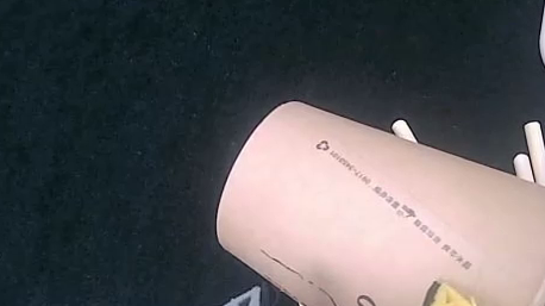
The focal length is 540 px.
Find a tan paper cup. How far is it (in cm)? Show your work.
Location: (354, 216)
Opposite edges: (221, 203), (543, 305)
Span in pixels = √((543 − 221)² + (305 − 203)²) = 338 px
Actual span ≈ 8.9 cm
Depth = focal length × actual span / span in pixels = 540 × 8.9 / 338 = 14.2 cm
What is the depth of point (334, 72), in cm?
20.1
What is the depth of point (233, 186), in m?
0.151
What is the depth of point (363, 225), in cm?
13.9
